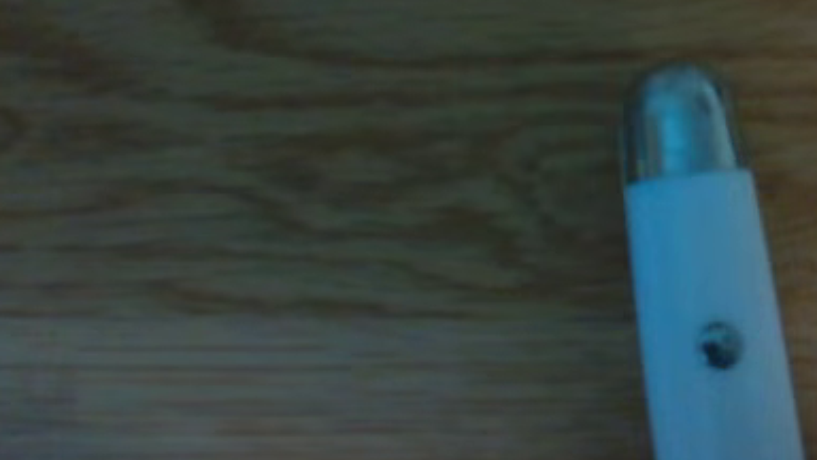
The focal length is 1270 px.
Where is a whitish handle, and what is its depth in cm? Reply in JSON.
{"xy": [726, 426], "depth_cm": 13.8}
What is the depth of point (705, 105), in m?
0.149
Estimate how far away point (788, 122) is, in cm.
16.2
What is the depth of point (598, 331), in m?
0.157
